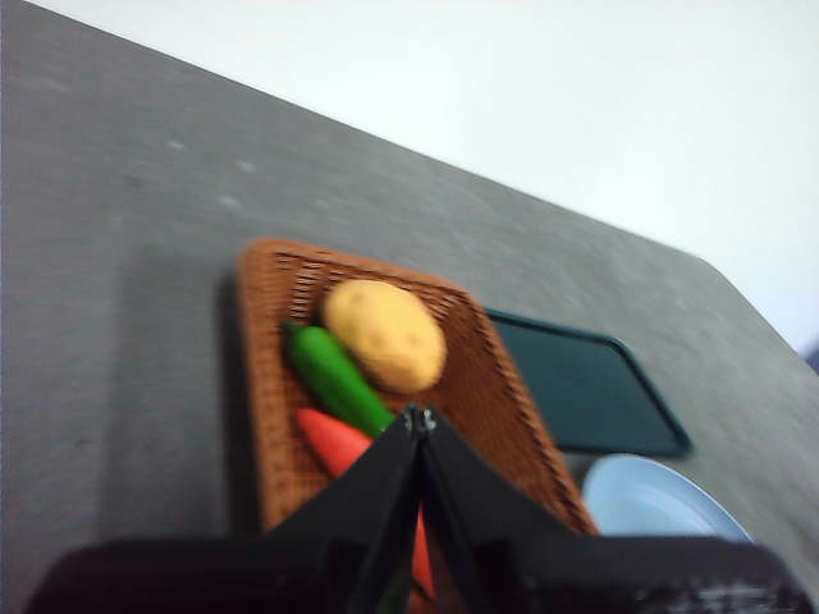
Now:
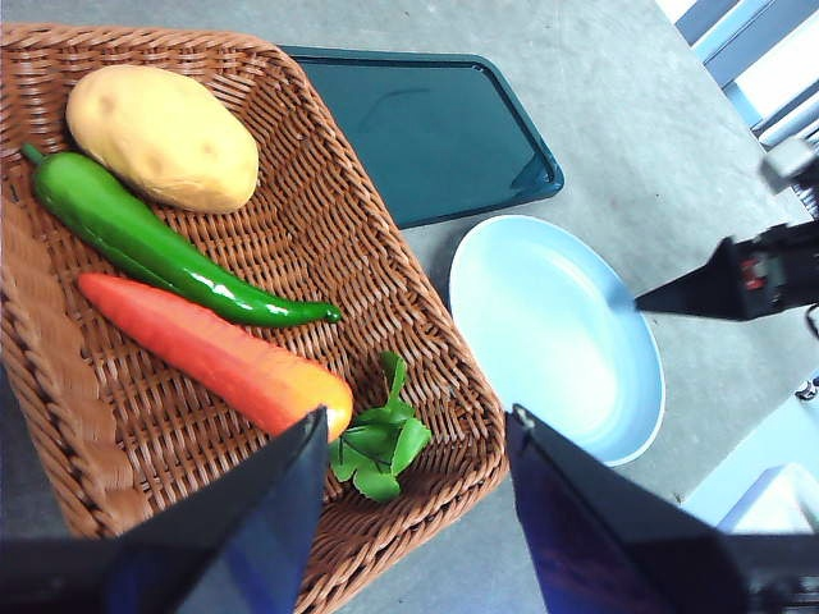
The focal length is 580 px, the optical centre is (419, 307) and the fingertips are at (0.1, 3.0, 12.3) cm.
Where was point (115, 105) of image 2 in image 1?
[363, 299]
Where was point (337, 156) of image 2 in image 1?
[500, 367]
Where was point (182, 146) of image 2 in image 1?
[397, 333]
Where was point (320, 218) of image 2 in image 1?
[481, 411]
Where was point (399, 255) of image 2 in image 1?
[545, 448]
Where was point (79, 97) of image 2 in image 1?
[336, 293]
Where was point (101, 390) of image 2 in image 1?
[298, 496]
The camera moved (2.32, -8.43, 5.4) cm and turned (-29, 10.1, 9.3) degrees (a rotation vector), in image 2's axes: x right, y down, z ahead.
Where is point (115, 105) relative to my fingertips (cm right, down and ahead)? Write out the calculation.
Match in image 1: (363, 299)
Lens distortion: small
Without the rotation = (363, 299) rotated by (29, -10.1, -9.3) degrees = (210, -10)
Disparity in y = -10 − 105 = -115 px
Pixels from centre = -10 − 307 = -317 px
Depth = (focal length × move down − pixels from centre × move ahead) / disparity = (580 × (-8.43) − (-317) × 5.4) / (-115) = (-4889.4 − (-1711.8)) / (-115) = -3177.6 / (-115) = 27.6 cm
Right of the camera = (x − centre x) × depth / focal length = (115 − 419) × 27.6 / 580 = -14.5 cm
Down from the camera = (y − centre y) × depth / focal length = (105 − 307) × 27.6 / 580 = -9.6 cm
Offset = (right, down, depth) − fingertips = (-14.5, -9.6, 27.6) − (0.1, 3.0, 12.3) = (-14.6, -12.6, 15.3) cm
Between the fingers? no
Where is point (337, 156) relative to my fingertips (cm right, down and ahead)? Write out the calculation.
Match in image 1: (500, 367)
Lens distortion: small
Without the rotation = (500, 367) rotated by (29, -10.1, -9.3) degrees = (382, 54)
Disparity in y = 54 − 156 = -102 px
Pixels from centre = 54 − 307 = -253 px
Depth = (focal length × move down − pixels from centre × move ahead) / disparity = (580 × (-8.43) − (-253) × 5.4) / (-102) = (-4889.4 − (-1366.2)) / (-102) = -3523.2 / (-102) = 34.5 cm
Right of the camera = (x − centre x) × depth / focal length = (337 − 419) × 34.5 / 580 = -4.9 cm
Down from the camera = (y − centre y) × depth / focal length = (156 − 307) × 34.5 / 580 = -9.0 cm
Offset = (right, down, depth) − fingertips = (-4.9, -9.0, 34.5) − (0.1, 3.0, 12.3) = (-5.0, -12.0, 22.2) cm
Between the fingers? no
